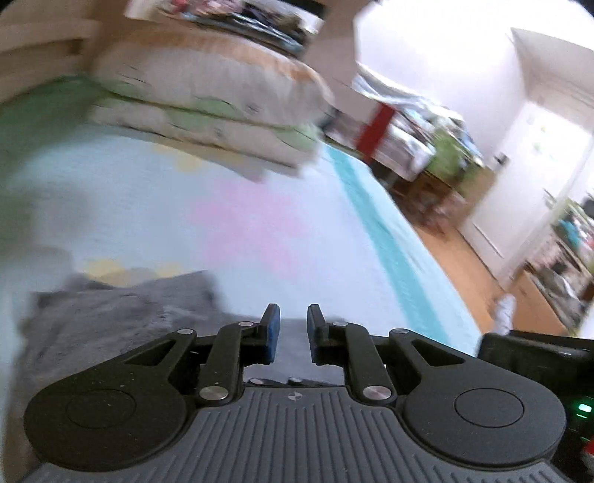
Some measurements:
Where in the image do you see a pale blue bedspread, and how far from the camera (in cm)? x=149, y=208, 39.5 centimeters
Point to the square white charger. This photo doesn't show any square white charger.
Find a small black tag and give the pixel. I can't see the small black tag here.
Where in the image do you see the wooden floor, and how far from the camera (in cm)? x=456, y=264, 176.4 centimeters
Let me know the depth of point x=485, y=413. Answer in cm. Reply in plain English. Roughly 4.4 centimeters.
